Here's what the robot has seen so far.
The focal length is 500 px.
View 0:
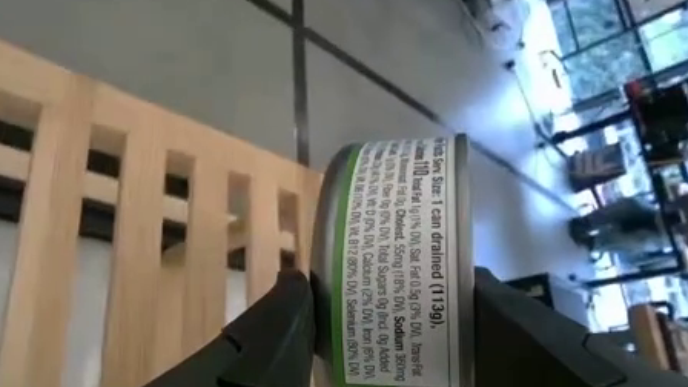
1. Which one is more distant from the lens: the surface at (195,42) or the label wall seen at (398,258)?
the surface at (195,42)
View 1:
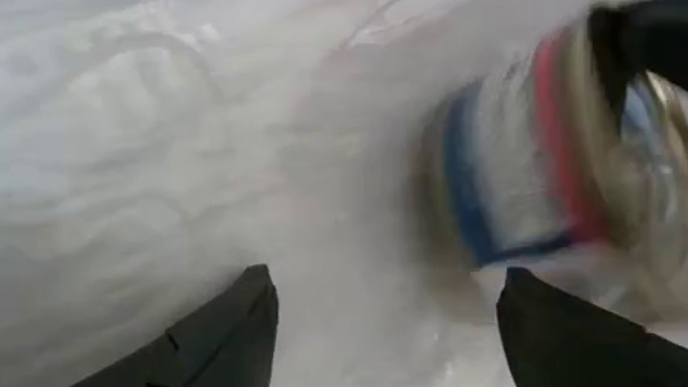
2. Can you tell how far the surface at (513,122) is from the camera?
0.4 feet
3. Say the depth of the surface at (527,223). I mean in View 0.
11.1 feet
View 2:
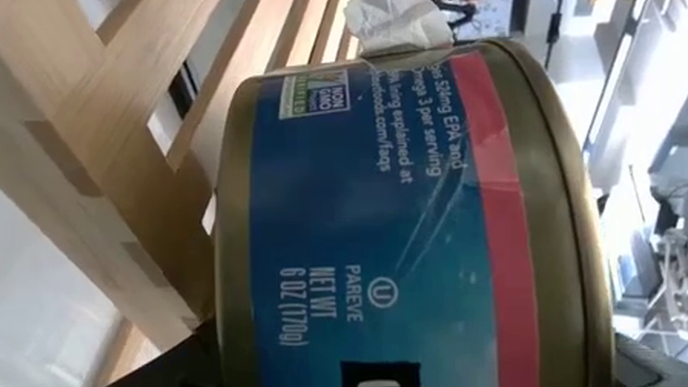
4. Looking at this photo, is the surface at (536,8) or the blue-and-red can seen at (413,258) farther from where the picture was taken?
the surface at (536,8)
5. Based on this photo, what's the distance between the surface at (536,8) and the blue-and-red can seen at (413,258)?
8.8 feet
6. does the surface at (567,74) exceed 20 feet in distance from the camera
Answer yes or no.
no
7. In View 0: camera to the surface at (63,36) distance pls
4.2 feet
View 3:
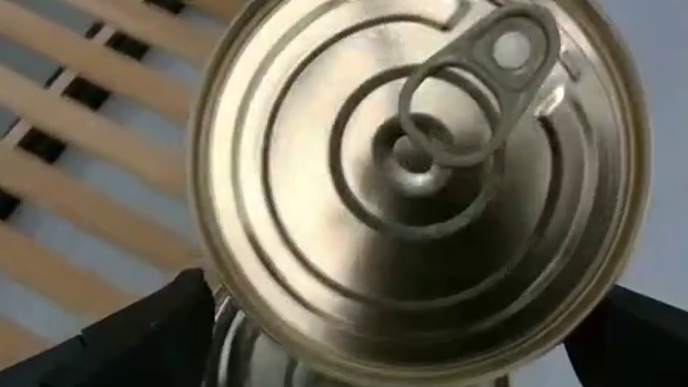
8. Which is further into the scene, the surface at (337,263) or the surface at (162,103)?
the surface at (162,103)
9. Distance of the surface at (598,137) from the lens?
0.3 feet
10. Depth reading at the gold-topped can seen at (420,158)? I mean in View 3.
0.3 feet
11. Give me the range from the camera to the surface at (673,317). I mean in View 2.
8.7 feet
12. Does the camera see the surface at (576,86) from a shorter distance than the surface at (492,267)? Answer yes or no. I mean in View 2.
no
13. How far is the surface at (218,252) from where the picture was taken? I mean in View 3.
0.3 feet
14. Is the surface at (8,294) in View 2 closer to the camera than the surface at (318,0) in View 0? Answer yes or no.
yes
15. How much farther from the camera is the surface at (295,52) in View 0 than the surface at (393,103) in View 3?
6.4 feet
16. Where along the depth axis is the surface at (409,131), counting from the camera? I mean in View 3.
0.3 feet
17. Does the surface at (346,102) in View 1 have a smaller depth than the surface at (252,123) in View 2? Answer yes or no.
no
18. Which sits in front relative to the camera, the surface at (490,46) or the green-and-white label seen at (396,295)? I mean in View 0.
the green-and-white label seen at (396,295)
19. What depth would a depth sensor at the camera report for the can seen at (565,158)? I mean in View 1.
0.4 feet
